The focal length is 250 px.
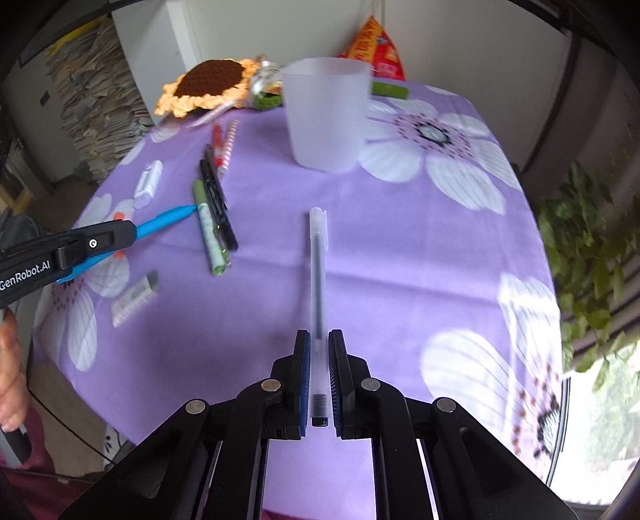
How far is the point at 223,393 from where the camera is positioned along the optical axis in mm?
130

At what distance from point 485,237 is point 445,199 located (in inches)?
1.95

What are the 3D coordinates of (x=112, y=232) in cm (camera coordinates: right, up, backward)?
(-13.1, 2.6, -11.6)

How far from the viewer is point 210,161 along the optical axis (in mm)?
229

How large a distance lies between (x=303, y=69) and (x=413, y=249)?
0.182 meters

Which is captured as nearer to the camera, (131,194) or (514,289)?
(514,289)

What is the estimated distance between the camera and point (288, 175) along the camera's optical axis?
215 millimetres

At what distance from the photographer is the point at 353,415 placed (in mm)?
68

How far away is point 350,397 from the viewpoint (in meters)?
0.072

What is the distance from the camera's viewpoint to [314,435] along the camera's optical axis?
0.116m

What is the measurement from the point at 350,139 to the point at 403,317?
0.484 feet

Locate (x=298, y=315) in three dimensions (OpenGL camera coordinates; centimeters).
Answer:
(-1.2, -2.6, -15.1)

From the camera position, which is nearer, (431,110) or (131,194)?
(131,194)

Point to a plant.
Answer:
(592, 240)

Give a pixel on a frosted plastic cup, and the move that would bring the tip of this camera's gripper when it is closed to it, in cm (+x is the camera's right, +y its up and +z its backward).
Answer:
[326, 112], offset (0.5, 15.7, -2.8)

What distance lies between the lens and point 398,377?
128 millimetres

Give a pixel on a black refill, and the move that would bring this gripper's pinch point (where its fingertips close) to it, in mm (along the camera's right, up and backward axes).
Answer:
(318, 264), offset (-1, 42, -31)

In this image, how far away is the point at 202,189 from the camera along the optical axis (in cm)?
20.9

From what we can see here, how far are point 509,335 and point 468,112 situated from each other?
1.184 ft

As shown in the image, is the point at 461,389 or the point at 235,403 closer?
the point at 235,403
